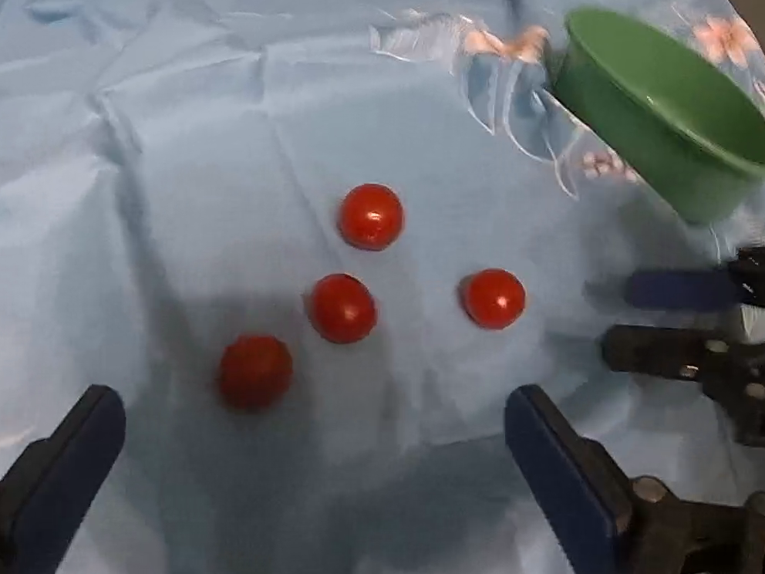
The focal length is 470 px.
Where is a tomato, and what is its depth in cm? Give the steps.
Pixel: (373, 217)
Edges: (371, 184), (371, 250)
Apparent size = 250 - 184 = 66 px
Real size ≈ 3.2 cm
Depth = focal length × real size / apparent size = 470 × 3.2 / 66 = 22.8 cm
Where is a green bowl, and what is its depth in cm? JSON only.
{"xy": [720, 155], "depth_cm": 19.9}
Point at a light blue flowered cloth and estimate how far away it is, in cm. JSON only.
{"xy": [116, 162], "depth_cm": 22.5}
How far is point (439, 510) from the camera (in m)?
0.143
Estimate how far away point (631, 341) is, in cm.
14.6
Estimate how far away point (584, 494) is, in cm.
6.8
